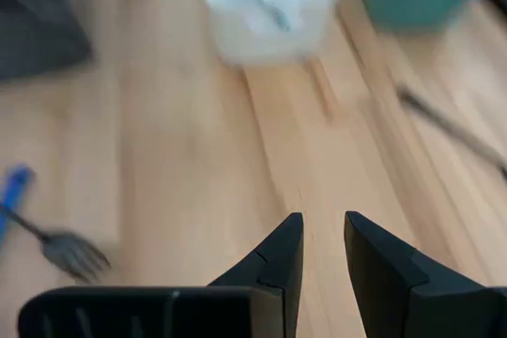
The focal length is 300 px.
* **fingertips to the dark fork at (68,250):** 0.238 meters
